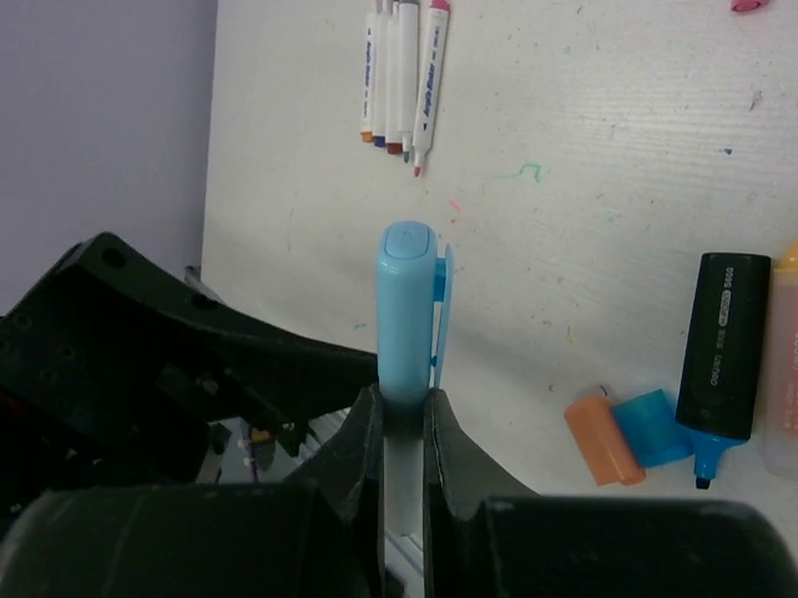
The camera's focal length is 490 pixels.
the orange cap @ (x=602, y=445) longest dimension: 1.6 inches
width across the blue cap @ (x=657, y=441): 0.9 inches
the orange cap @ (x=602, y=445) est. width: 0.8 inches
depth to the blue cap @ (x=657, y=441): 8.4 inches
